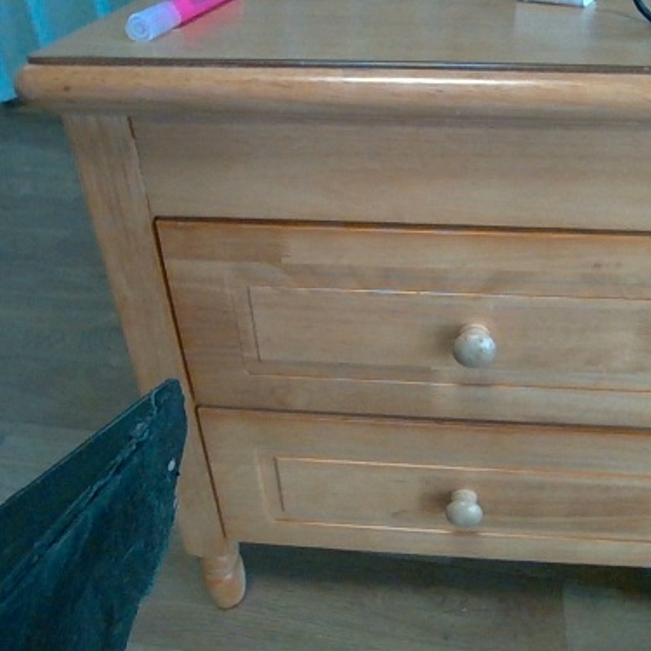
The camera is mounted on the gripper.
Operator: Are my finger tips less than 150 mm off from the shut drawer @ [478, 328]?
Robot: no
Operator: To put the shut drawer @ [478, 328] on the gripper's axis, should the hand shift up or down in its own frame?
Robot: down
